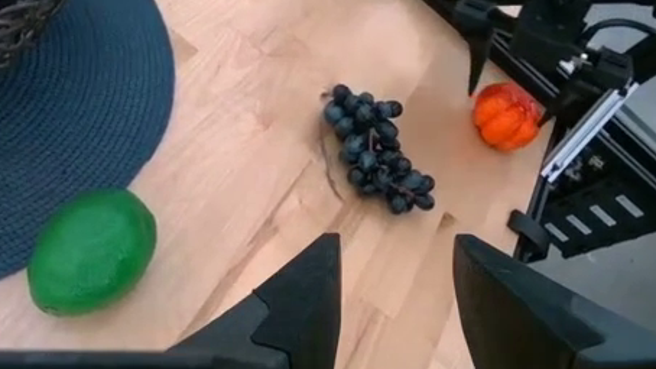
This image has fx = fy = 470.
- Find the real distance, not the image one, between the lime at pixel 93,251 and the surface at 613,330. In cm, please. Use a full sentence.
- The vector from the lime at pixel 93,251 to the surface at 613,330 has a length of 27.6 cm.
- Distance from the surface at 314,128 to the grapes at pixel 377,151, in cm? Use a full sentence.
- The Euclidean distance from the grapes at pixel 377,151 to the surface at 314,128 measures 6.6 cm.
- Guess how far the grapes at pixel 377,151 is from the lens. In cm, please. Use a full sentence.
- The depth at the grapes at pixel 377,151 is 42.8 cm.
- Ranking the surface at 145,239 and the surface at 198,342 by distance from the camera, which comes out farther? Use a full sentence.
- Comparing the surface at 145,239 with the surface at 198,342, the object at greater depth is the surface at 145,239.
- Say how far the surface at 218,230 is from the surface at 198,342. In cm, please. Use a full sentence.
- Between the surface at 218,230 and the surface at 198,342, the distance is 31.6 cm.
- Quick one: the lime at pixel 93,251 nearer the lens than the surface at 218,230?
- yes
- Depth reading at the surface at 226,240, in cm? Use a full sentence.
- The image puts the surface at 226,240 at a depth of 37.2 cm.
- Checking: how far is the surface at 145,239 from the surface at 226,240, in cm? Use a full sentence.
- Measured point to point, the surface at 145,239 and the surface at 226,240 are 8.2 cm apart.
